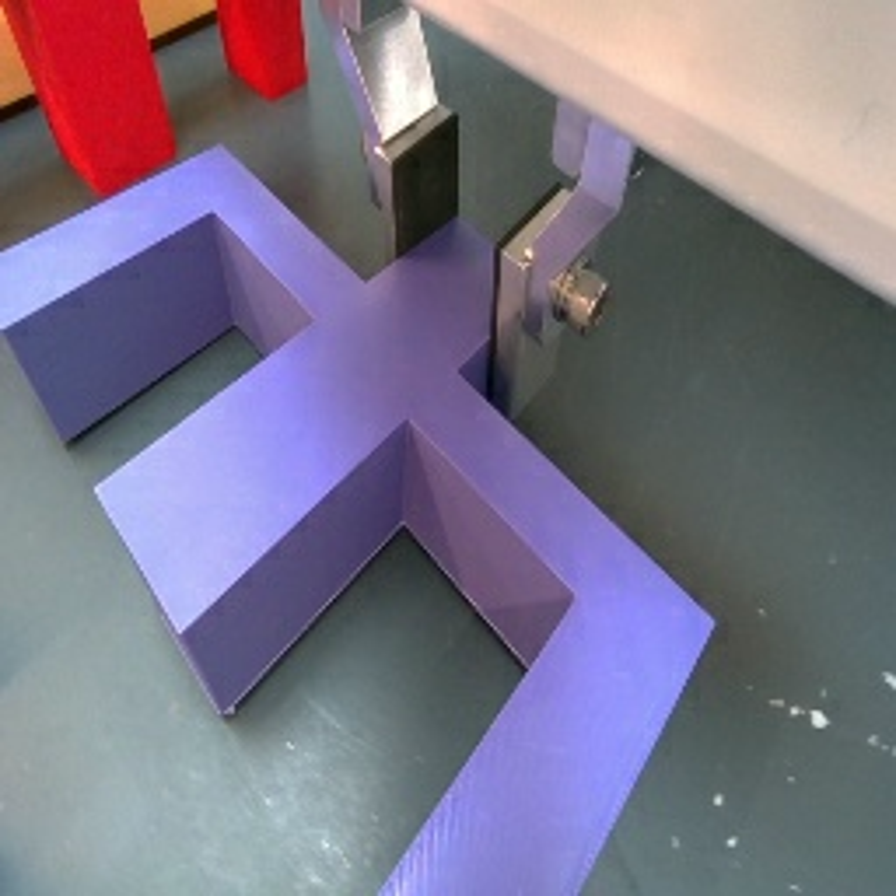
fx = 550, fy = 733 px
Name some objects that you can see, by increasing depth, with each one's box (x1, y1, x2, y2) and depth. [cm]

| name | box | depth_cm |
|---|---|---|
| red block | [0, 0, 175, 192] | 16.9 |
| red block | [217, 0, 308, 98] | 21.0 |

